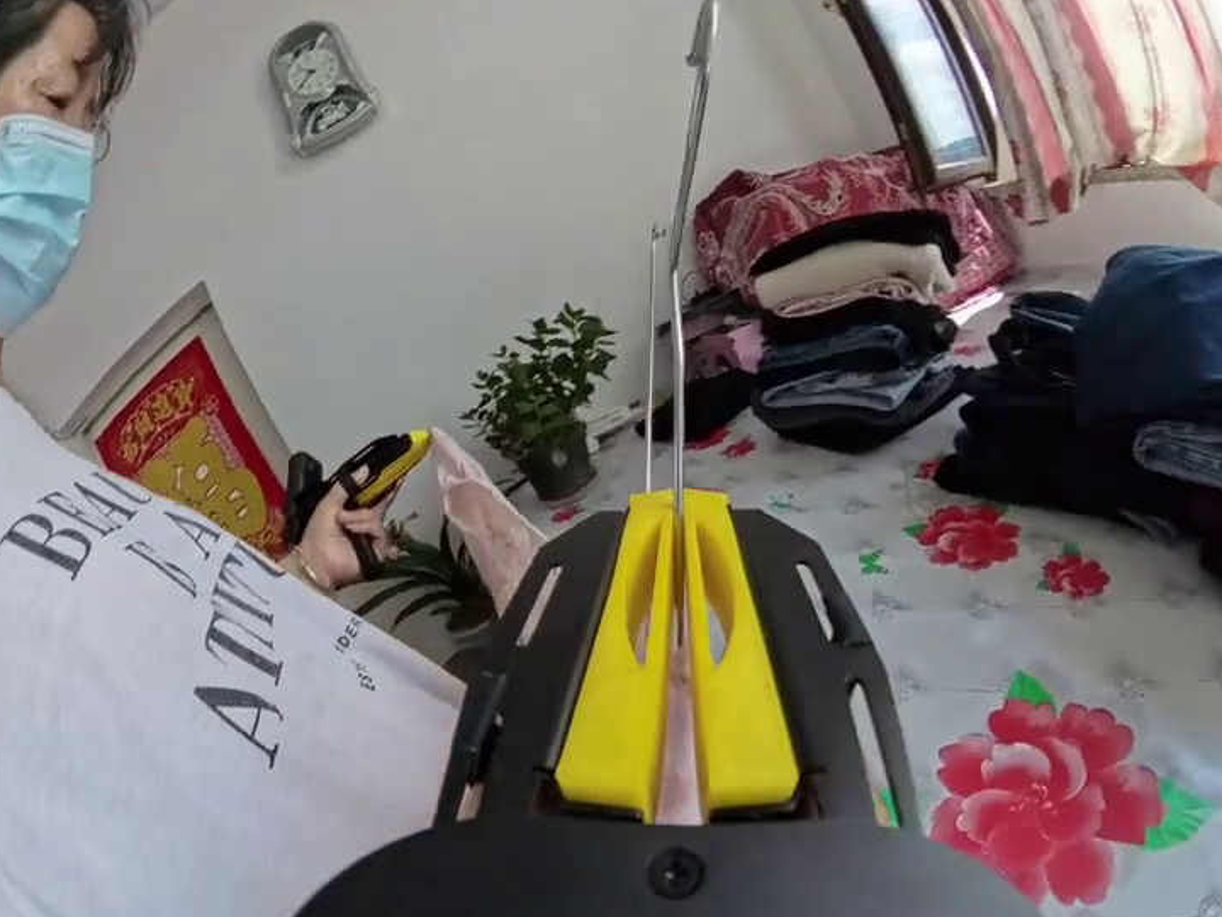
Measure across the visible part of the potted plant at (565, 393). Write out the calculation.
Real size ~ 39.0 cm
Edge pixels: (503, 455), (611, 349)
Apparent size = sqrt((611 - 503)**2 + (455 - 349)**2) = 151 px
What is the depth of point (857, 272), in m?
0.748
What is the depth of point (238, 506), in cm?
137.2
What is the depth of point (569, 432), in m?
1.141
